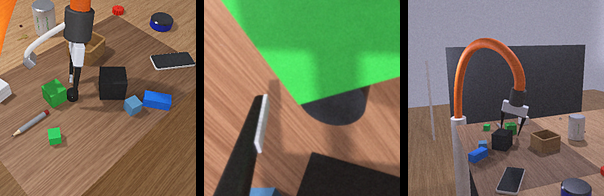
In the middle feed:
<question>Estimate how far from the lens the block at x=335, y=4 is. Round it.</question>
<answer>About 8 cm.</answer>
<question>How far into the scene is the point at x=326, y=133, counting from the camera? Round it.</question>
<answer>About 19 cm.</answer>
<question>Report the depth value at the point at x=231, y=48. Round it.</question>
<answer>About 17 cm.</answer>
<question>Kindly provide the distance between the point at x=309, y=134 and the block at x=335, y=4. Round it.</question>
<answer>About 13 cm.</answer>
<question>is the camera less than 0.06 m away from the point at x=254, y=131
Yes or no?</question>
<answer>No.</answer>
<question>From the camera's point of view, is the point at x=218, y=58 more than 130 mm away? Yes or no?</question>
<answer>Yes.</answer>
